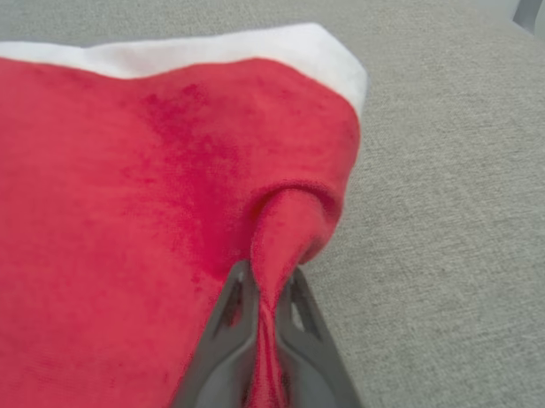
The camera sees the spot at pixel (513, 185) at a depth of 18.8cm.
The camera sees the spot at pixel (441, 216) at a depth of 17.3cm.
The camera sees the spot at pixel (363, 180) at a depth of 18.4cm.
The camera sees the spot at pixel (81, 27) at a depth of 26.3cm.
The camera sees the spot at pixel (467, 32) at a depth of 28.2cm.
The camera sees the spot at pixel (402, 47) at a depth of 26.1cm.
